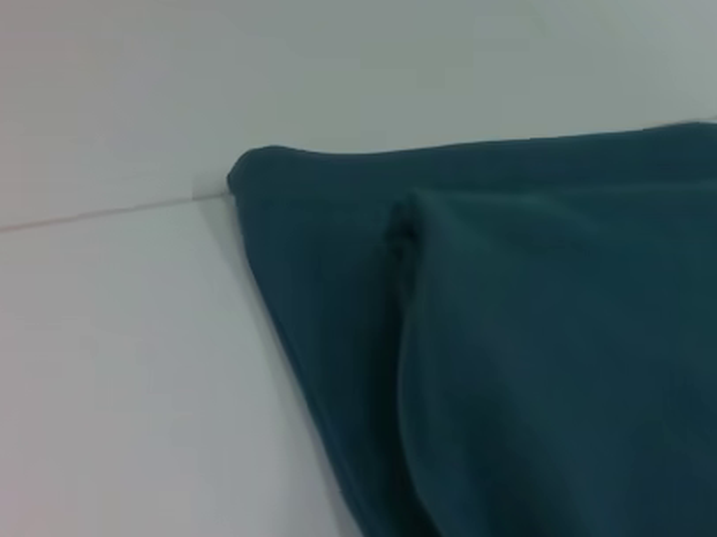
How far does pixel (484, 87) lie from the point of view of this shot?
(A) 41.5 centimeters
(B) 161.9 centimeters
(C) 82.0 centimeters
(A)
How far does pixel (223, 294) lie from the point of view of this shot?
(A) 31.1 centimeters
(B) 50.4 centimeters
(A)
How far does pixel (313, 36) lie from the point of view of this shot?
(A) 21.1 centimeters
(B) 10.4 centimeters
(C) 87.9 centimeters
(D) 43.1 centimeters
(D)
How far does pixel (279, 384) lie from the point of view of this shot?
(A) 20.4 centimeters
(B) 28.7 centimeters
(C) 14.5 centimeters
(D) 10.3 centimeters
(B)
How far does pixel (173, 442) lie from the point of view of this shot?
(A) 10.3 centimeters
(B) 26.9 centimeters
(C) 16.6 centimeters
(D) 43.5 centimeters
(B)
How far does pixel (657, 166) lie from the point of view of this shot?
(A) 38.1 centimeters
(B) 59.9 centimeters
(A)
